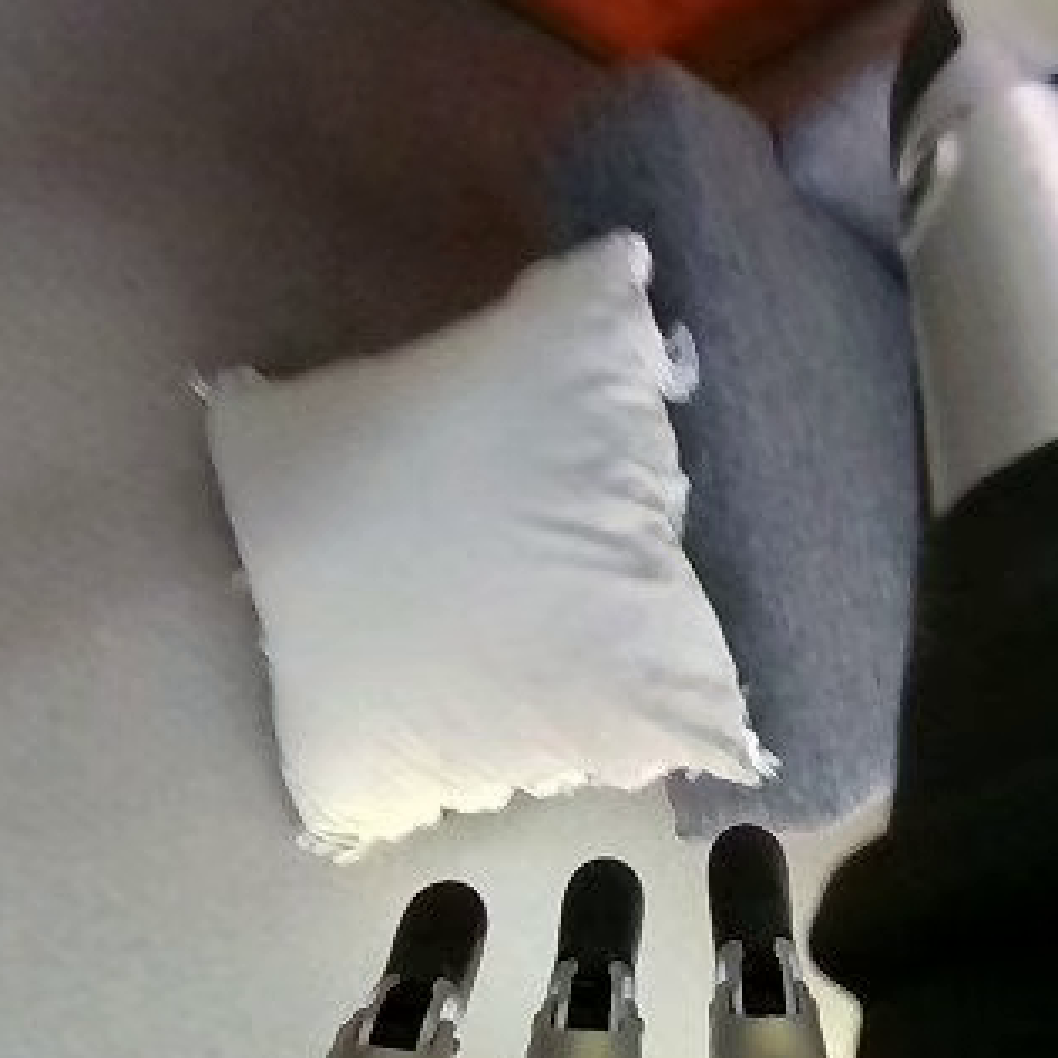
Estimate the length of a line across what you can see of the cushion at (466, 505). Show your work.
Real size: about 33.2 cm
Edges: (428, 337), (534, 795)
Size in the image = sqrt((534 - 428)^2 + (795 - 337)^2) = 470 px
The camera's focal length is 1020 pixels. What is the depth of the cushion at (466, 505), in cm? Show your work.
Distance from the camera = focal length * real size / size in the image = 1020 * 33.2 / 470 = 72.1 cm
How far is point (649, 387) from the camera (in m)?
0.695
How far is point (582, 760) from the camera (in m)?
0.710
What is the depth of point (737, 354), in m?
0.736
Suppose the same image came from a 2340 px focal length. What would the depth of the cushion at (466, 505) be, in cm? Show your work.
Distance from the camera = focal length * real size / size in the image = 2340 * 33.2 / 470 = 165.3 cm
